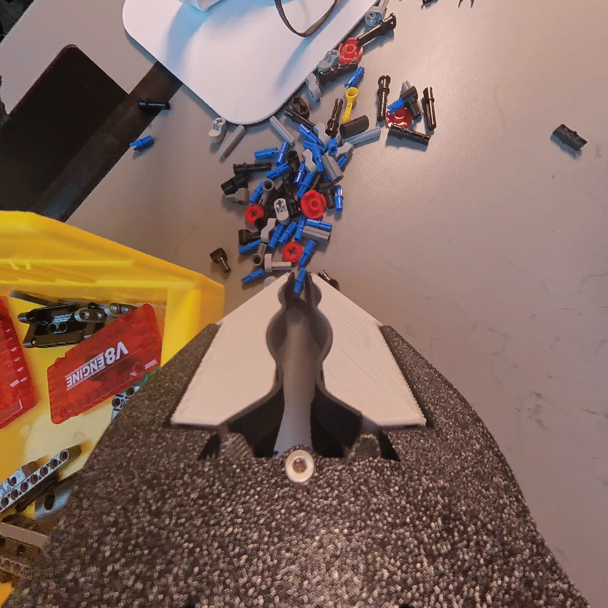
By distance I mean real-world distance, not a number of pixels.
Estimate the distance that separates the point at <301, 432> and the point at <113, 412>. Use a full sentence. The point at <113, 412> lies at a distance from the point at <301, 432> of about 11.8 cm.
Compared with the point at <509, 155>, is the point at <211, 75> closer to the camera? Return a boolean. false
Quick check: how far is the point at <576, 500> from the point at <509, 155>? Use a full sentence. The distance separating the point at <576, 500> and the point at <509, 155> is roughly 17.7 cm.
From where this photo was taken, how far away is the point at <576, 500>? Use a full sentence. Measured from the camera, the point at <576, 500> is 12.2 cm away.
Need depth of the point at <561, 139> from the camera. Use a full sentence. The camera is separated from the point at <561, 139> by 13.6 cm.
How far away from the viewer does the point at <301, 432> sit? Use a full sentence. The point at <301, 432> lies at roughly 14.8 cm from the camera.
What is the distance between the camera and the point at <280, 141>? Use a full sentence. By my estimate, the point at <280, 141> is 16.7 cm from the camera.
